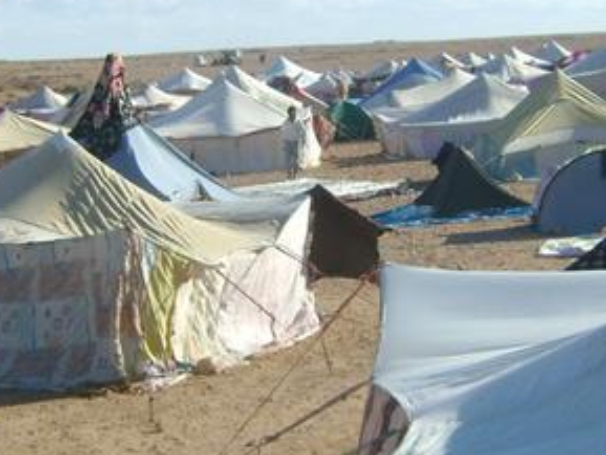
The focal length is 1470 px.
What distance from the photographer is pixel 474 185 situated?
24.8 meters

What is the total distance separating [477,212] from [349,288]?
6715 mm

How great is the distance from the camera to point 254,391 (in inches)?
527

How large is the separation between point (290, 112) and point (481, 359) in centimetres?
2834

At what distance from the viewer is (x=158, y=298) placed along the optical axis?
13.8m

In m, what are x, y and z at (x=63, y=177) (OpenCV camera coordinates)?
(-2.49, -0.52, 15.29)

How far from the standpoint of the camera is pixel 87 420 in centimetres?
1264

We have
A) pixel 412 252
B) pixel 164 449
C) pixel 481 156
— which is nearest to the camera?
pixel 164 449

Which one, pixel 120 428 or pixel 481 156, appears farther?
pixel 481 156

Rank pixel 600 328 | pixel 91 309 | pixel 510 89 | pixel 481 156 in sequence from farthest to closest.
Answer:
1. pixel 510 89
2. pixel 481 156
3. pixel 91 309
4. pixel 600 328

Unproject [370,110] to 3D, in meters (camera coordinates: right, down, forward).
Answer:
(1.90, -3.33, 41.62)

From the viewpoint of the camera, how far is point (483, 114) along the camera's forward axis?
3411cm

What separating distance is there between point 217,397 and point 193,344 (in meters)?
1.06

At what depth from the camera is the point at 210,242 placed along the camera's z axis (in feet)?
48.3

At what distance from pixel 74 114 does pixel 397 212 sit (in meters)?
13.8

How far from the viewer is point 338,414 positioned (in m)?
12.4

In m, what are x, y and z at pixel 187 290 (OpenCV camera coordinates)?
(-1.11, 0.60, 14.13)

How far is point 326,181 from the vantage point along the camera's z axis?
31.4 meters

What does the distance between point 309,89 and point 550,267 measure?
40720 mm

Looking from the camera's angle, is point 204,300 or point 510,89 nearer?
point 204,300

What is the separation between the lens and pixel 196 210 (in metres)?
17.0

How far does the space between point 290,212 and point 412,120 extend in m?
19.9

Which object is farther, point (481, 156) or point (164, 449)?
point (481, 156)
